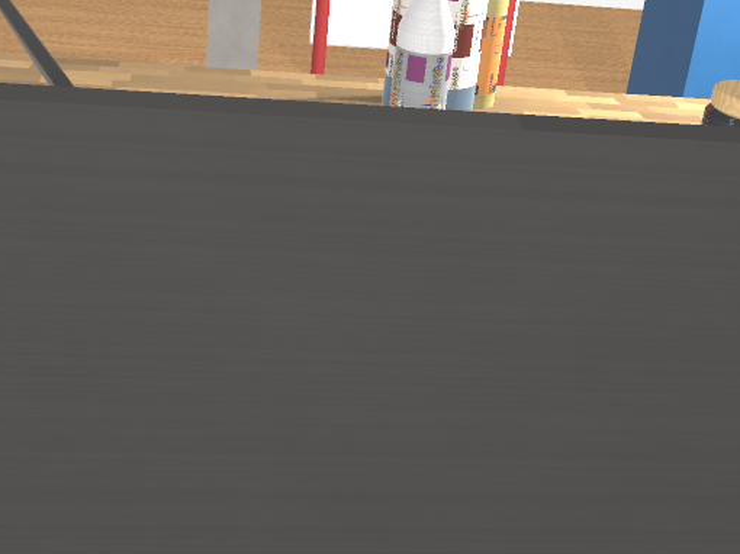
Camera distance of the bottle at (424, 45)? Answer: About 102.8 centimeters
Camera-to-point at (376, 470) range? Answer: About 55.9 centimeters
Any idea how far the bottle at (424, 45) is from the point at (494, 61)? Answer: About 17.5 centimeters
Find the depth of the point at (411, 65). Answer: About 103.9 centimeters
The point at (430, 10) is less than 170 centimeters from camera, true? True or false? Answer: True
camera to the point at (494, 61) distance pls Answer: About 118.6 centimeters
